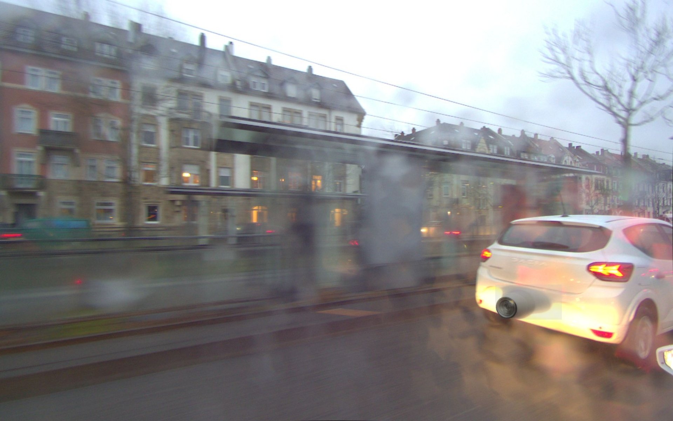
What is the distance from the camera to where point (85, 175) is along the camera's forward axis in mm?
30010

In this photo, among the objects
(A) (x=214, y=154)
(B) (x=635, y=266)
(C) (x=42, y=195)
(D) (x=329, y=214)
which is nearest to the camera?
(B) (x=635, y=266)

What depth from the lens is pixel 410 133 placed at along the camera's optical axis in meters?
6.03

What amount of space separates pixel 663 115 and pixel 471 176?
1031 cm

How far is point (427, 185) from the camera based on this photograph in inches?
241

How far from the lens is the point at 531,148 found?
25.8 meters

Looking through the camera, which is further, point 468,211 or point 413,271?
point 468,211

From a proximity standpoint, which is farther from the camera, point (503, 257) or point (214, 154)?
point (214, 154)

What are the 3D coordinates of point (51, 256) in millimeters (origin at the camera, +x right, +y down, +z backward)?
(-9057, 1328, -10869)

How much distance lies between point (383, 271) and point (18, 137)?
35166 millimetres

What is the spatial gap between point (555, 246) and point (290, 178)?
360 cm

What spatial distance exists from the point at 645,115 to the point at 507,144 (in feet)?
172

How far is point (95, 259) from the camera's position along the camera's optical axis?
37.1 ft

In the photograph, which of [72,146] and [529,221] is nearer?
[529,221]

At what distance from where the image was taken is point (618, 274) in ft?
10.8

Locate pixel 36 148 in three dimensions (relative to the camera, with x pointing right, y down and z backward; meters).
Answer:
(-24.80, -5.07, -28.32)

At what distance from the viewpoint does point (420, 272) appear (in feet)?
20.0

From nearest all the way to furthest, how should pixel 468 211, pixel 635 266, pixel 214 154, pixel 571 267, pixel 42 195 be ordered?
pixel 571 267 < pixel 635 266 < pixel 468 211 < pixel 42 195 < pixel 214 154

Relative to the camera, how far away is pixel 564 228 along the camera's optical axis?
11.2ft

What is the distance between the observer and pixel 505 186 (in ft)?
26.5

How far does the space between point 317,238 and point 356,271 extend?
1250 millimetres

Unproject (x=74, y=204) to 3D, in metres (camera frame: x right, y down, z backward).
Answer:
(-22.69, -0.74, -29.65)

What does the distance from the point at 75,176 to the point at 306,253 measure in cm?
3274
